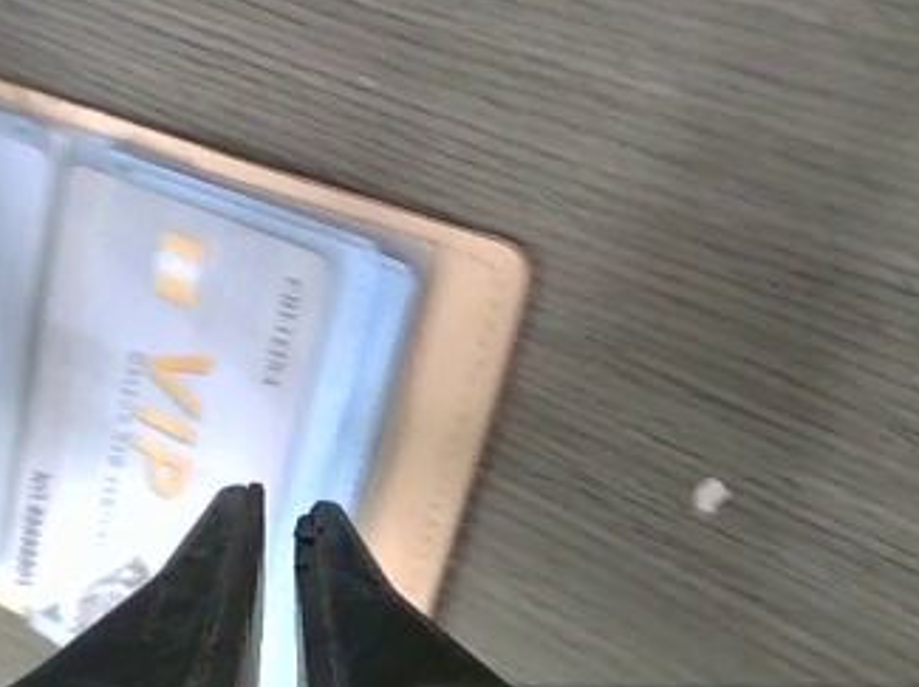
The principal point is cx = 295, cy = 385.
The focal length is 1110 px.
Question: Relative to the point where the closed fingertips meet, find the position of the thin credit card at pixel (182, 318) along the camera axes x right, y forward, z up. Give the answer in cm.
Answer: (-1.6, 3.4, 2.9)

